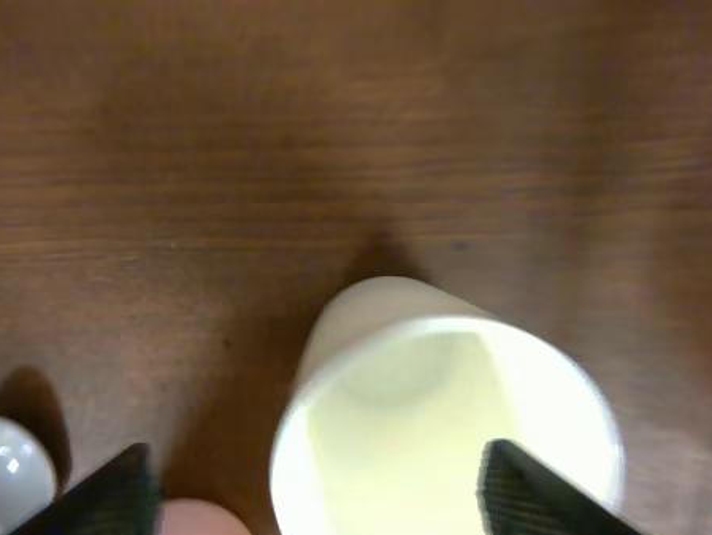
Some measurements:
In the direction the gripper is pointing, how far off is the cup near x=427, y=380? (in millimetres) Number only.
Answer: 91
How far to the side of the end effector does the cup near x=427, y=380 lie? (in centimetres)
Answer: right 3.9
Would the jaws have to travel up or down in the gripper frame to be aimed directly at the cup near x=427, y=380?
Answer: down
